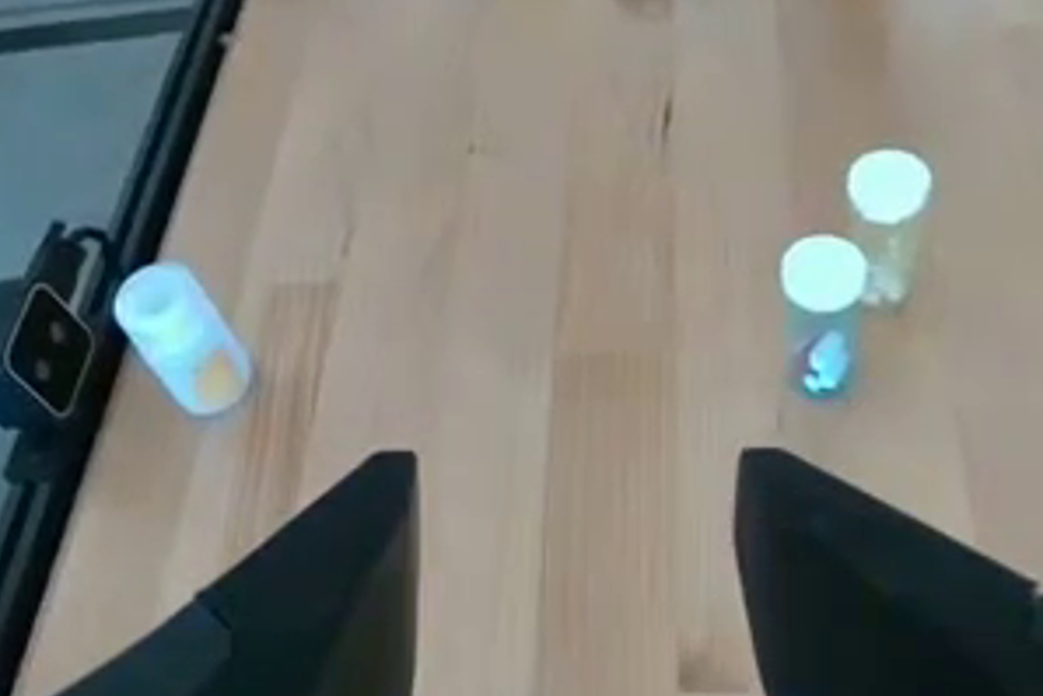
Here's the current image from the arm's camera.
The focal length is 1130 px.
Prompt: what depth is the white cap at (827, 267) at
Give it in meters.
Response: about 0.366 meters

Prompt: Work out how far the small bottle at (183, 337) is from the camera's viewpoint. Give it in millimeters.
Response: about 426 millimeters

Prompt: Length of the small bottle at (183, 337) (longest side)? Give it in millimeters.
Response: about 66 millimeters

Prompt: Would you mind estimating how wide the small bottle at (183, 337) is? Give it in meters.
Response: about 0.032 meters

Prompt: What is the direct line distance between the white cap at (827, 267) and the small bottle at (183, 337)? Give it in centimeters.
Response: about 23.5 centimeters

